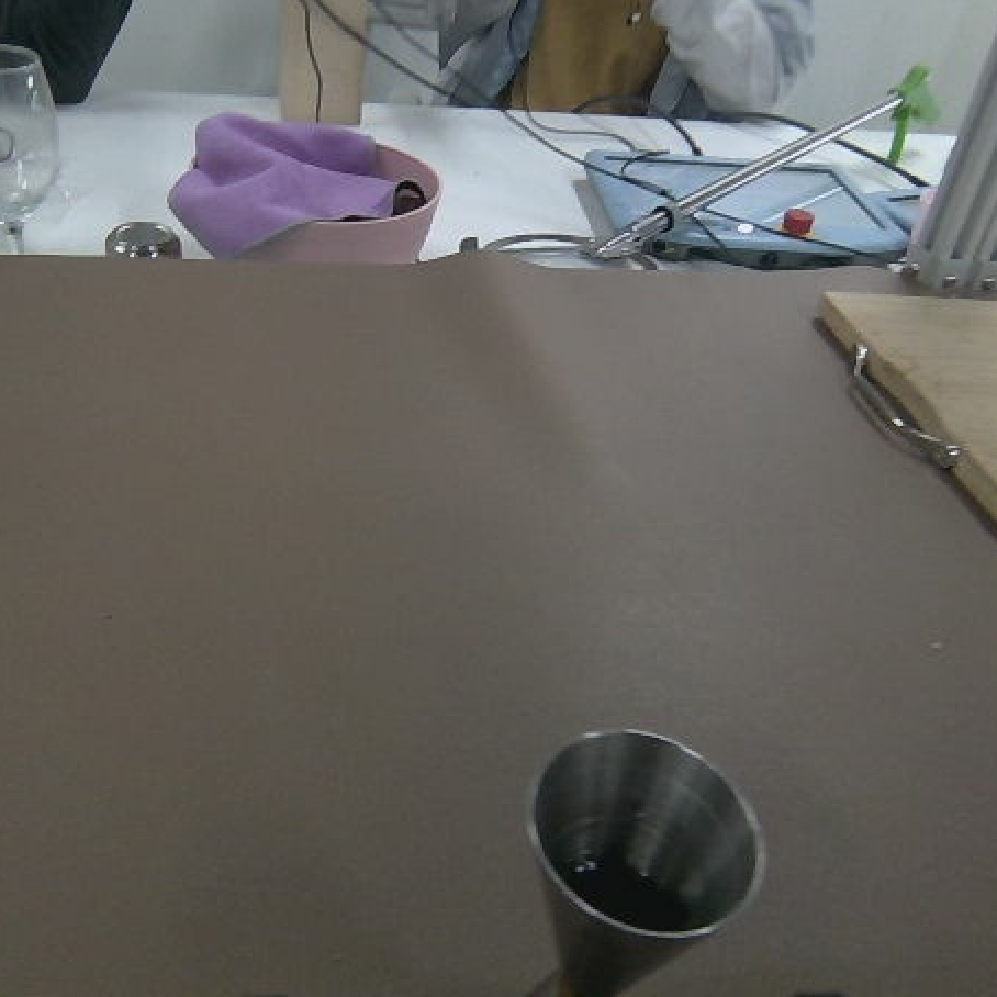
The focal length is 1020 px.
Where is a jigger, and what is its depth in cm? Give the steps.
Position in the image: (646, 857)
Opposite edges: (539, 864), (765, 861)
Size in pixels = √((765 − 539)² + (864 − 861)²) = 226 px
Physical size ≈ 5.0 cm
Depth = focal length × physical size ÷ size in pixels = 1020 × 5.0 ÷ 226 = 22.6 cm
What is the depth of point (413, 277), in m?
0.654
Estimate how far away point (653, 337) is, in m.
0.628
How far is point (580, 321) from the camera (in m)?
0.633
